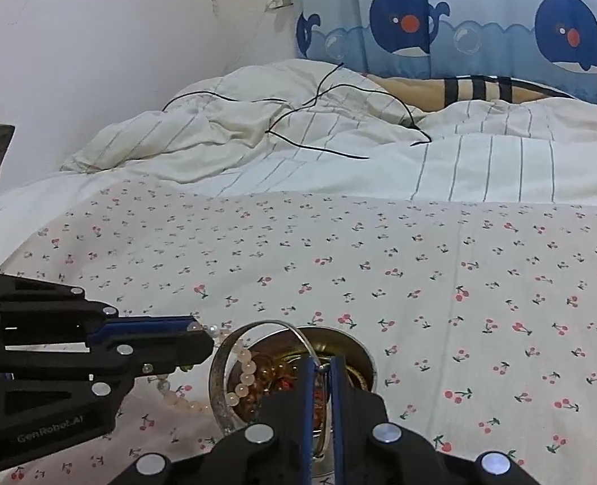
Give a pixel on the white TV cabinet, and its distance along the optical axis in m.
The camera can't see the white TV cabinet from here.

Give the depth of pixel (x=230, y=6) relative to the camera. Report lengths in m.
1.003 metres.

